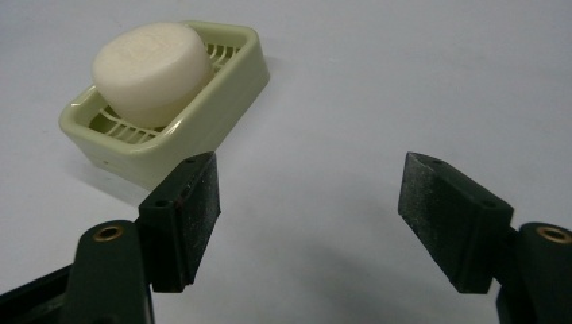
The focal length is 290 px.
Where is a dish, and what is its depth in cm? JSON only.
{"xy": [203, 107], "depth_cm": 16.1}
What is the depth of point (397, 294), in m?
0.12
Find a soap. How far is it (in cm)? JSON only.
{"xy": [149, 64], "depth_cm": 15.3}
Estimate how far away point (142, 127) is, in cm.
17.3
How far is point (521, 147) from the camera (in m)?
0.15
